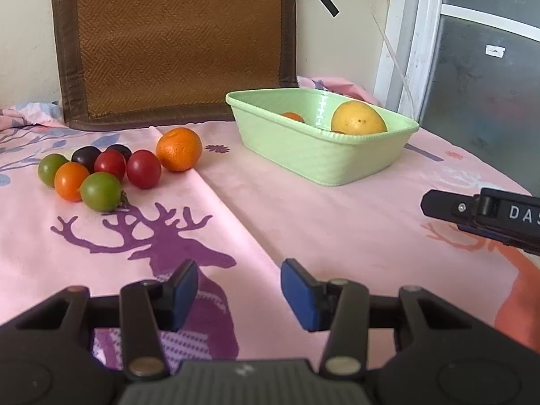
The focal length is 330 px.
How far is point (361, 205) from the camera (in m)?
0.268
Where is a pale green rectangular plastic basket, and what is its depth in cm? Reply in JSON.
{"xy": [331, 159], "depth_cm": 27.0}
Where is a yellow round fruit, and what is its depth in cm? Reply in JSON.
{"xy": [356, 118], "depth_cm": 31.6}
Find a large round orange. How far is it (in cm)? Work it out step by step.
Pixel: (177, 151)
Opposite edges: (168, 131), (191, 168)
Size in the image = √((191 − 168)² + (168 − 131)²) = 44 px
Physical size ≈ 3.8 cm
Distance = focal length × physical size / size in the image = 330 × 3.8 / 44 = 28.5 cm
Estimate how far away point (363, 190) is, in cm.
29.2
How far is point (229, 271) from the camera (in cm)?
18.6
